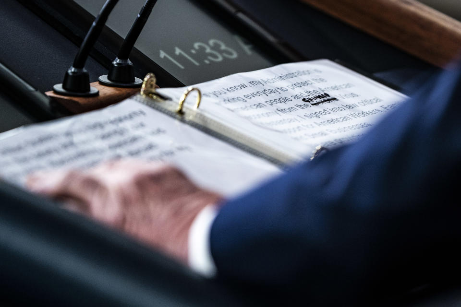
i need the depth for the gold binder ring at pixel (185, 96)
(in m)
0.881 m
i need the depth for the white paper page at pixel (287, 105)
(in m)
0.962 m
